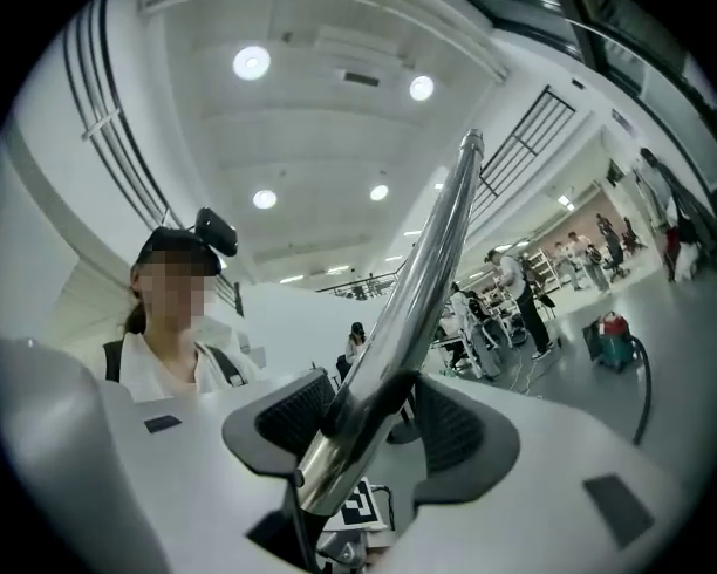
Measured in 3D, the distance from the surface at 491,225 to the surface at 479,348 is three hundred eight centimetres.
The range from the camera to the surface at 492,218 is three hundred forty-nine centimetres.
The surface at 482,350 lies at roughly two hundred thirty-three centimetres from the camera.
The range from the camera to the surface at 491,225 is three hundred fifty-eight centimetres.
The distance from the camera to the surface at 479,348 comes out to two hundred thirty-seven centimetres.
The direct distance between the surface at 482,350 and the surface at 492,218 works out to three hundred twenty centimetres.
